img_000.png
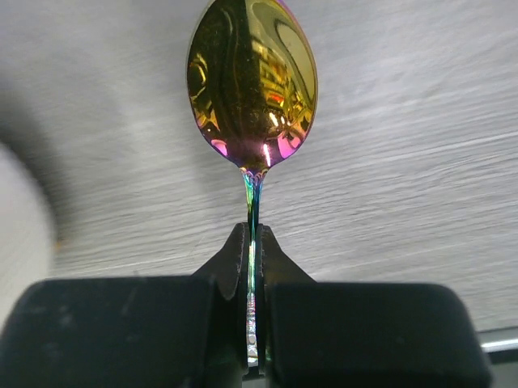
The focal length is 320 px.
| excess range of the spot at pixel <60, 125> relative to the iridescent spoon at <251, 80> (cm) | 5.6 |
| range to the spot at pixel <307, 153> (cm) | 17.3 |
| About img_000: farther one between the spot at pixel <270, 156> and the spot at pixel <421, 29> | spot at pixel <421, 29> |
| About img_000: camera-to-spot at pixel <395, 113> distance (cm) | 16.3 |
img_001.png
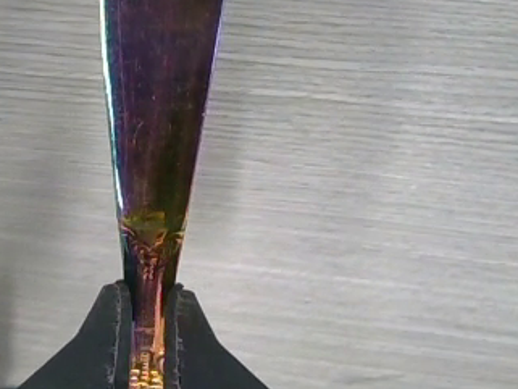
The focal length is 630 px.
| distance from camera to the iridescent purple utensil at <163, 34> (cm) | 10.6 |
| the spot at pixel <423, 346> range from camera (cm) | 32.1 |
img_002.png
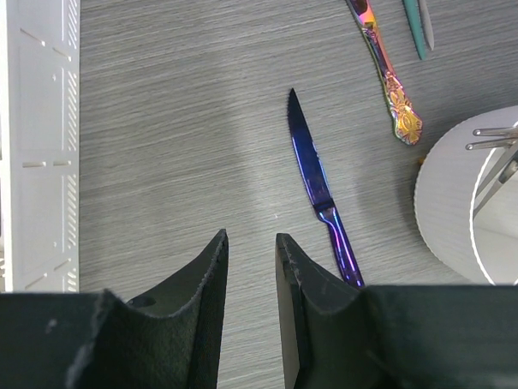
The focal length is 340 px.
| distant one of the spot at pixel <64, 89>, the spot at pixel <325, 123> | spot at pixel <325, 123> |
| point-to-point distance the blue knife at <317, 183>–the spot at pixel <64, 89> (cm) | 21.5 |
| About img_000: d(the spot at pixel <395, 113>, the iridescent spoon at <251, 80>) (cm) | 9.0 |
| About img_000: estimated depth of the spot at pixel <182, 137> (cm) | 16.9 |
